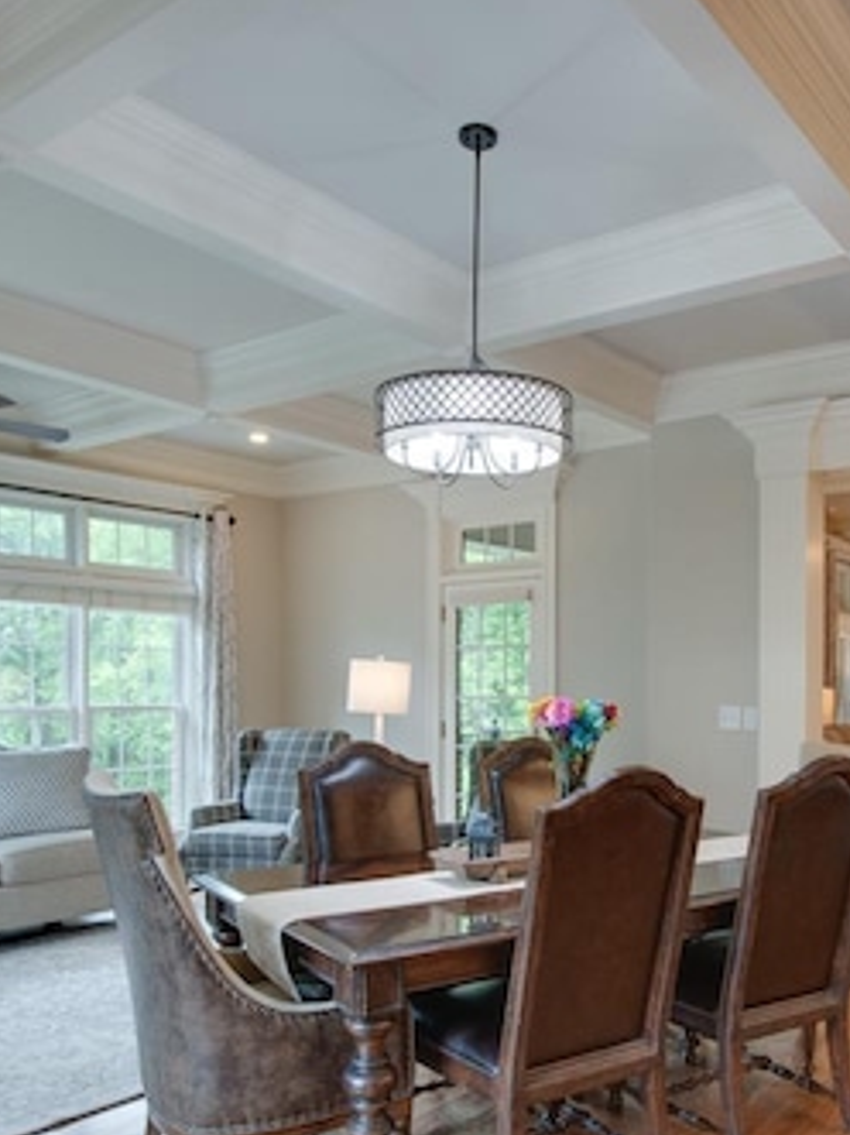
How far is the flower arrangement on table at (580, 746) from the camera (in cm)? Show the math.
Edges: (562, 696), (562, 798)
Real span ≈ 29.7 cm
Span in the image = 798 - 696 = 102 px
Focal length ≈ 1010 px
Depth = focal length × real span / span in the image = 1010 × 29.7 / 102 = 294.1 cm
